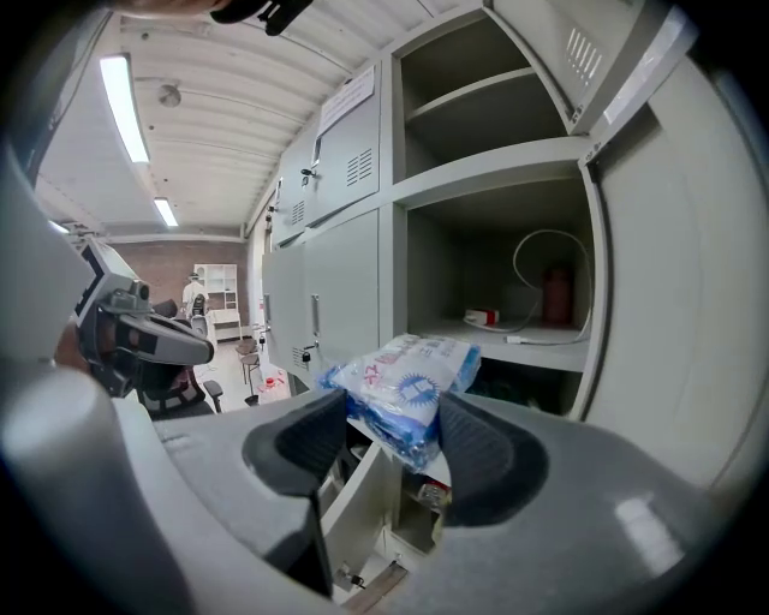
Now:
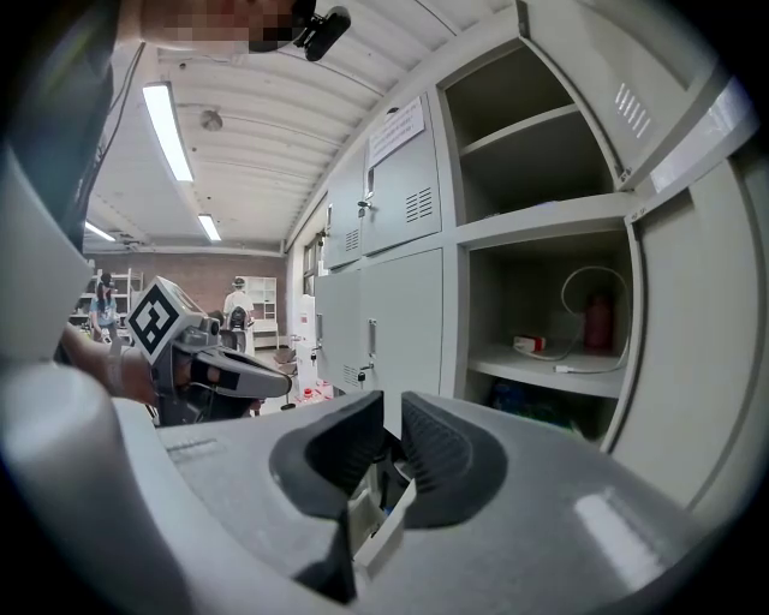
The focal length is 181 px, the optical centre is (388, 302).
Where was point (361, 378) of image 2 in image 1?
[306, 359]
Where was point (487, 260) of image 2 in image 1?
[432, 227]
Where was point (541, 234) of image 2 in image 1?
[483, 185]
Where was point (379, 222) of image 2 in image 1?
[321, 190]
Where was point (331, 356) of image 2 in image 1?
[279, 338]
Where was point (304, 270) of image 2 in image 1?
[265, 256]
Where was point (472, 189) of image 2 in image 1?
[420, 153]
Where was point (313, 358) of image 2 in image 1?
[261, 342]
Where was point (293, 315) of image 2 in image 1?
[255, 303]
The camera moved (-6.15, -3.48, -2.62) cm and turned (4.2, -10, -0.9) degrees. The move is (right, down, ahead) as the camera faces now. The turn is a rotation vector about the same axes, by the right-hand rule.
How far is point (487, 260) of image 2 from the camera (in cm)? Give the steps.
In image 1: (432, 227)
Lens distortion: too large to triangulate
Depth ≈ 43.0 cm
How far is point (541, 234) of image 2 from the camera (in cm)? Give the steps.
In image 1: (483, 185)
Lens distortion: too large to triangulate
Depth ≈ 19.8 cm
